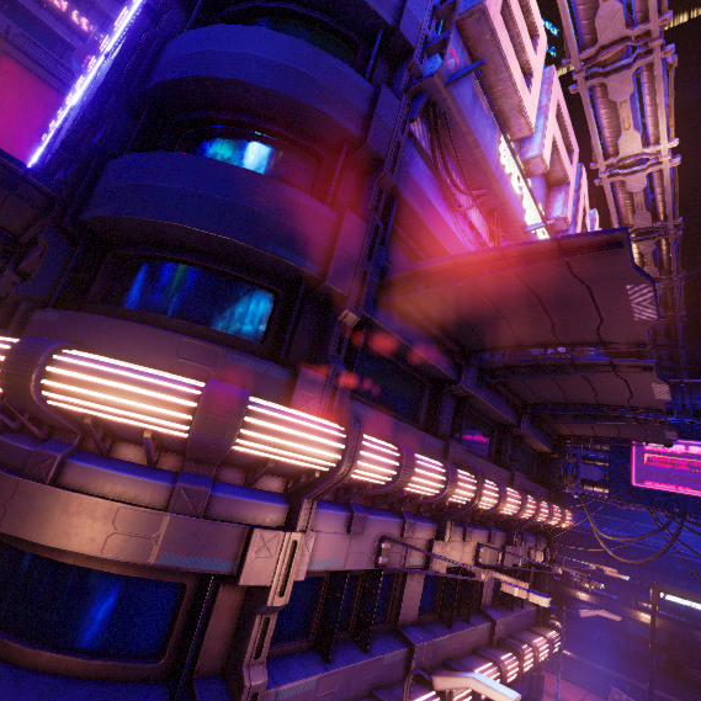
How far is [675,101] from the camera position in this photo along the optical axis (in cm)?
5820

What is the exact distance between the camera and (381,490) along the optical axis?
7.21 meters

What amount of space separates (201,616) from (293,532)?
1.57 m

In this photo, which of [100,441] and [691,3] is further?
[691,3]

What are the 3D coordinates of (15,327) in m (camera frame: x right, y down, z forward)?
(-5.36, -0.36, 6.53)

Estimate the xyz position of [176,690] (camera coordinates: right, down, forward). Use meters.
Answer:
(-2.25, 4.43, 5.05)

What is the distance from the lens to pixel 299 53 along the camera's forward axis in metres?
7.47

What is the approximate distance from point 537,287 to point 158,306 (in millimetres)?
6590

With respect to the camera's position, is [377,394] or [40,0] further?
[40,0]

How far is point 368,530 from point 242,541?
297cm

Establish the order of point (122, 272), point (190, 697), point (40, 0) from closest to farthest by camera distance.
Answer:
point (190, 697)
point (122, 272)
point (40, 0)

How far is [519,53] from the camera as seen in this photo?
9.84m

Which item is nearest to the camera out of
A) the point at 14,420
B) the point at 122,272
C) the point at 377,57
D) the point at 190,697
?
the point at 190,697

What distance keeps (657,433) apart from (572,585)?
111 ft

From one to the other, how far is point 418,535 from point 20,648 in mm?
7022

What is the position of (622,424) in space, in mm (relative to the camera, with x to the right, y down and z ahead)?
(9840, 2686, 13793)

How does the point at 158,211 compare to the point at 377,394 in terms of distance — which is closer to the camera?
the point at 158,211

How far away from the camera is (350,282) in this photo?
7.04 m

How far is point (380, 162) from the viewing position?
7.91 meters

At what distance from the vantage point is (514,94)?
30.9ft

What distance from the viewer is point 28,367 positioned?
4894mm

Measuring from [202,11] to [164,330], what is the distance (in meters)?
7.93

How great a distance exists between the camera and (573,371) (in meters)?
10.3
